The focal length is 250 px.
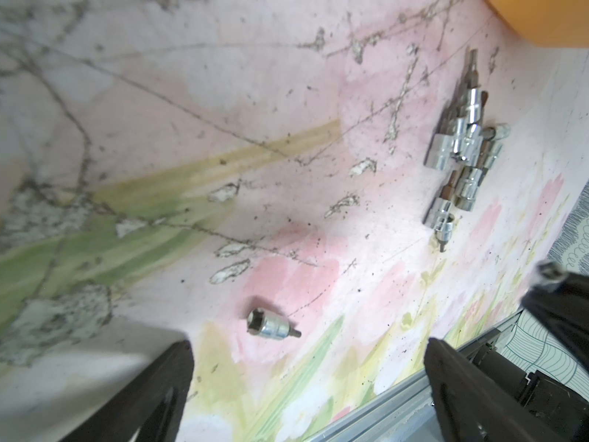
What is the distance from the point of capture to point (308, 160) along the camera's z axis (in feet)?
0.320

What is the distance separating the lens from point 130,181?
0.230 ft

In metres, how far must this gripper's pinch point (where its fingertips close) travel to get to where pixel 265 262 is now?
0.038

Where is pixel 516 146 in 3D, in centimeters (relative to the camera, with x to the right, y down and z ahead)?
(19.4, -6.1, 20.4)

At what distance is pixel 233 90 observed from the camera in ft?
0.244

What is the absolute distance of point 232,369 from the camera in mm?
119

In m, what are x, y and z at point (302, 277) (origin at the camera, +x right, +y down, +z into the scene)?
(0.004, 0.025, 0.121)

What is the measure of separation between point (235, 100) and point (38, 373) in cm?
9.4

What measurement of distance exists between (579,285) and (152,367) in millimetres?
178

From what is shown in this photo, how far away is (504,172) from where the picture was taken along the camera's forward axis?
210 millimetres

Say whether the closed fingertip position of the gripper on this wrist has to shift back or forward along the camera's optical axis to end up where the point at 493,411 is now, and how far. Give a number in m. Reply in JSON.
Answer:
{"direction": "back", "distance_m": 0.034}

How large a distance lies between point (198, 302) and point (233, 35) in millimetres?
84

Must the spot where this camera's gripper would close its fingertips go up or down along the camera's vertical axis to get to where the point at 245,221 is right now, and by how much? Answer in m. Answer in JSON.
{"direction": "up", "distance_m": 0.048}

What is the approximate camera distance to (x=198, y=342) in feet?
0.336

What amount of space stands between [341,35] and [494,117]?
5.80 inches

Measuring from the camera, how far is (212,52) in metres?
0.068

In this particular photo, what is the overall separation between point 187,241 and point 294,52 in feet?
0.221

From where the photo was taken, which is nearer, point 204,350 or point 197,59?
point 197,59

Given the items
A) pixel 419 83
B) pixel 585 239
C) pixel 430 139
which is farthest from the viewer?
pixel 585 239

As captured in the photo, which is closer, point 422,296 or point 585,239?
point 422,296

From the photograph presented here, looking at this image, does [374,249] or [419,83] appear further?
[374,249]

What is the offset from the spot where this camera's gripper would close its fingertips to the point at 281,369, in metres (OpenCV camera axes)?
(-0.013, 0.028, 0.043)

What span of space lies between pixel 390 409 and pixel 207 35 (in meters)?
0.343

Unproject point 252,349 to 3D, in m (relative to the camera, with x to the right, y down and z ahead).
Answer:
(-0.020, 0.057, 0.121)

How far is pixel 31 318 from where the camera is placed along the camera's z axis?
0.071 m

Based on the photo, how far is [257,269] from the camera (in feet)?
0.342

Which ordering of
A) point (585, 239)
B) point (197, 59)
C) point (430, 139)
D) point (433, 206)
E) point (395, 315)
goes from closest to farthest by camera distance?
point (197, 59) → point (430, 139) → point (433, 206) → point (395, 315) → point (585, 239)
